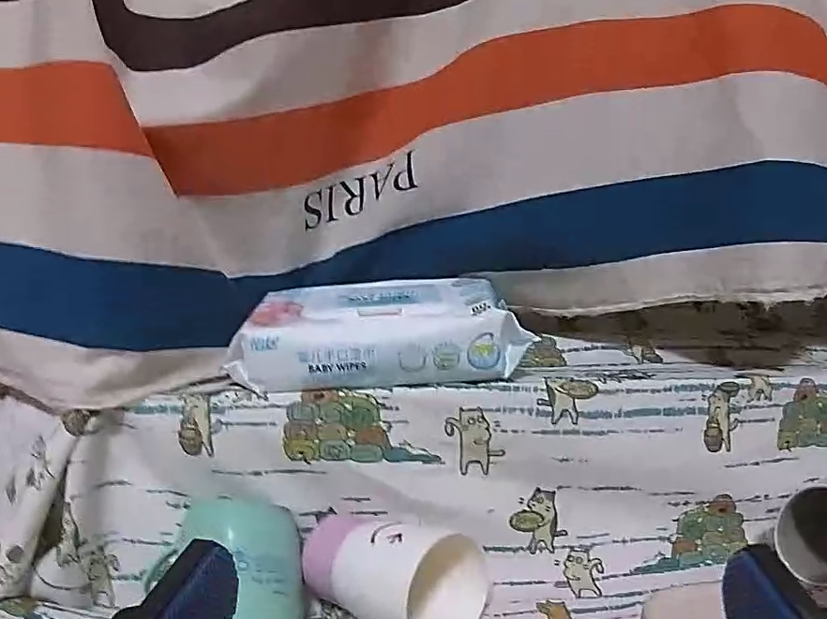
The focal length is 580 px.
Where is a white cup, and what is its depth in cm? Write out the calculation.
Location: (434, 587)
Endpoints: (311, 532), (483, 612)
Size in the image = √((483 − 311)² + (612 − 532)²) = 190 px
Real size ≈ 12.5 cm
Depth = focal length × real size ÷ size in the image = 580 × 12.5 ÷ 190 = 38.2 cm
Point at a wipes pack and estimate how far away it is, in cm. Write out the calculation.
Location: (383, 333)
Endpoints: (232, 341), (520, 327)
Size in the image = √((520 − 232)² + (341 − 327)²) = 288 px
Real size ≈ 20.3 cm
Depth = focal length × real size ÷ size in the image = 580 × 20.3 ÷ 288 = 40.9 cm
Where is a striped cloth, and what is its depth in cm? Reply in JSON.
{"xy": [601, 29], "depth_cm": 40.1}
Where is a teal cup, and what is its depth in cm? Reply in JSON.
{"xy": [257, 532], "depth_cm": 33.8}
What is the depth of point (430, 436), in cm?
40.7
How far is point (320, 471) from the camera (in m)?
0.395
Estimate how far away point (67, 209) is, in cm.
32.0
